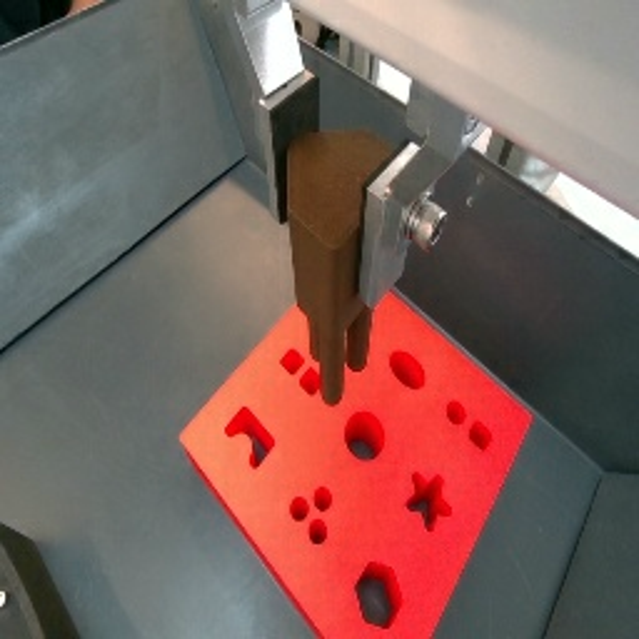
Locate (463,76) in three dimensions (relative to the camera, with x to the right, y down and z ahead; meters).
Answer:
(0.027, -0.033, 0.069)

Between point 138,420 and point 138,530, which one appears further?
point 138,420

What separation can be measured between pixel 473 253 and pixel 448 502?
173 millimetres

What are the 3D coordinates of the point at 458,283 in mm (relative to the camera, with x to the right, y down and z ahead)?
(150, -28, 401)

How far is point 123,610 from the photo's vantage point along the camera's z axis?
326mm

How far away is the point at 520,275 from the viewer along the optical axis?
0.344 m

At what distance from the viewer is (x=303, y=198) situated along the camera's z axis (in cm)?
12.7

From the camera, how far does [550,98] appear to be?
6.0 cm

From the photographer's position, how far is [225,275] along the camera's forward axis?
1.597 ft

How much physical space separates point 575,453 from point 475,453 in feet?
0.445

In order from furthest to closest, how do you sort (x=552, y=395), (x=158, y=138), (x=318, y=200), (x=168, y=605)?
(x=158, y=138), (x=552, y=395), (x=168, y=605), (x=318, y=200)

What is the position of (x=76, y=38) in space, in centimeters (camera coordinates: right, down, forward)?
(-26.8, -23.9, 43.7)

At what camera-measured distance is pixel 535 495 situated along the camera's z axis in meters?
0.372

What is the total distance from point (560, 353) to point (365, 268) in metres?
0.308

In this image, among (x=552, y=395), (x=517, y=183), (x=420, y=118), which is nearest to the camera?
(x=420, y=118)

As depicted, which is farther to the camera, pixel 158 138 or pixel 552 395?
pixel 158 138

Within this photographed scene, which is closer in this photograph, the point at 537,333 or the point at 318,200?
the point at 318,200

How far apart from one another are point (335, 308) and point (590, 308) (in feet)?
0.905

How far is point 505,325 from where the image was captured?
384 mm

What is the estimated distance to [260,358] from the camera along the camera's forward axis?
37.9cm

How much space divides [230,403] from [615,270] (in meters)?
0.318

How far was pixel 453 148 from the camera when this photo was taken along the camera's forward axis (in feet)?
0.323

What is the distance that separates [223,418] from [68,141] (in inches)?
12.74
